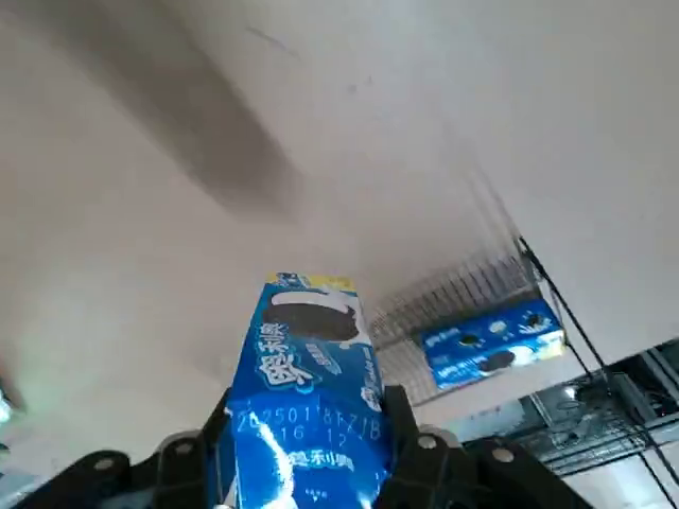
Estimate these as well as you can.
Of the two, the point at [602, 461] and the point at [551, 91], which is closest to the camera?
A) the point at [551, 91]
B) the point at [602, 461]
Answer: A)
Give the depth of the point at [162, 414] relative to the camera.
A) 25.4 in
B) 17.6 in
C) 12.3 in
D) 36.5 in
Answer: A)
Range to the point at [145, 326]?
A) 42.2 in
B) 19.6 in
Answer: B)
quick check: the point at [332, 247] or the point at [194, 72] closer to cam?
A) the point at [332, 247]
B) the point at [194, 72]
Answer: B)
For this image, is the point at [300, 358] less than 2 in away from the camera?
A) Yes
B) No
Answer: B)
